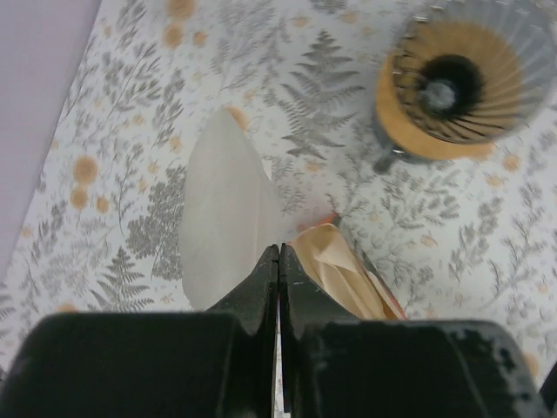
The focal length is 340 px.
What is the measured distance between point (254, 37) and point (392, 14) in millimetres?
168

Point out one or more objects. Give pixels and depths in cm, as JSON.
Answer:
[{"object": "coffee filter", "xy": [222, 219], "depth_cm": 44.2}, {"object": "dripper", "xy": [461, 83], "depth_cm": 29.9}]

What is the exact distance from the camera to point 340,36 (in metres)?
0.410

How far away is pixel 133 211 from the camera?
0.468 m

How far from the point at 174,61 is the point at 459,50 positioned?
0.342 metres

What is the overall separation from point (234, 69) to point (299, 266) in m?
0.381

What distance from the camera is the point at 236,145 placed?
43.8cm

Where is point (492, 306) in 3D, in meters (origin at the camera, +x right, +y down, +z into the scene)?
(0.241, 0.111, 0.391)

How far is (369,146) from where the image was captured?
40.9cm

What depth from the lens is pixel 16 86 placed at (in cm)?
41.9

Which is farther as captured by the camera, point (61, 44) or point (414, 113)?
point (61, 44)

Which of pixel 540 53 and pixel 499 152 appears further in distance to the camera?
pixel 499 152

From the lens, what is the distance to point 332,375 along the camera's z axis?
30 millimetres

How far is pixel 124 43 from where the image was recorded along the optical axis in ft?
1.512

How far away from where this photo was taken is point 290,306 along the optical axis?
8.3 centimetres

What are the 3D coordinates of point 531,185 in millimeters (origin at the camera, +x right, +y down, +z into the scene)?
(278, -28, 379)

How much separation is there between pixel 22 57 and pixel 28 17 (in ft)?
0.149
